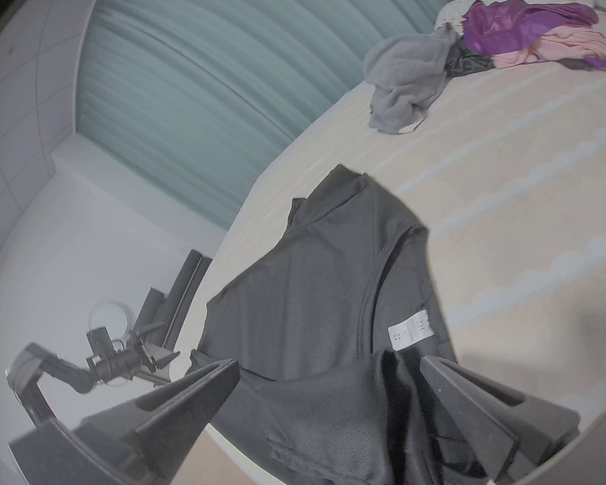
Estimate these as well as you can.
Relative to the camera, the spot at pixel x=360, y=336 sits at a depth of 0.148 metres.
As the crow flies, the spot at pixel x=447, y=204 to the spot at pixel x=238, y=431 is 0.347 metres.
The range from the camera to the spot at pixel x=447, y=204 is 0.154 metres.
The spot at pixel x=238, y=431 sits 0.181 metres from the camera.
